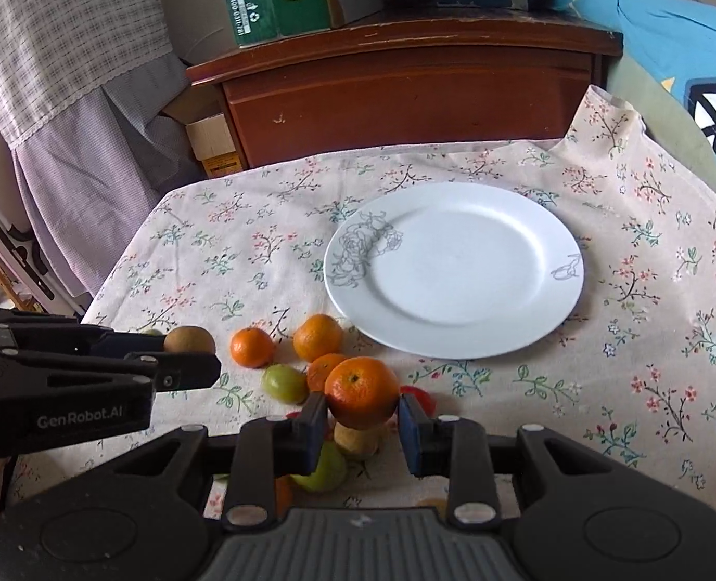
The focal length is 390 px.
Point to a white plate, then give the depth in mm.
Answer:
(475, 221), 335 mm

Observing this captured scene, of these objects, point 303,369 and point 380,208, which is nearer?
point 303,369

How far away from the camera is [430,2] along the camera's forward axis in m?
0.49

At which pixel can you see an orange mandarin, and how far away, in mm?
(361,391), 139 mm

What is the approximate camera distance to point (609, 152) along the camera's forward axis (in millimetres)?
344

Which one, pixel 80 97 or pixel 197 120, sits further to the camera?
pixel 197 120

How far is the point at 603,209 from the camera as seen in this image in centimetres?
31.7

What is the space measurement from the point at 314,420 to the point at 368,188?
333 mm

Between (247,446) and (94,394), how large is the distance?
60mm

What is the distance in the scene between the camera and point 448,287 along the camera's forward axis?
28.5 cm

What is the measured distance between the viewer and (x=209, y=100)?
66.4 centimetres

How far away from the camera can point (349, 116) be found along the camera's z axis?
422 mm

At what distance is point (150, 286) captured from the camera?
0.36 meters

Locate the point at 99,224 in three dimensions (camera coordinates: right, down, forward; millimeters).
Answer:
(-468, -126, 584)

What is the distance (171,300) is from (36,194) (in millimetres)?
477

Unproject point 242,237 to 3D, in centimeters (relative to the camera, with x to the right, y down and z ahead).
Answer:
(-12.0, -5.6, 38.9)

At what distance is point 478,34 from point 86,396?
0.42m

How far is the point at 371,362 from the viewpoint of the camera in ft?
0.48
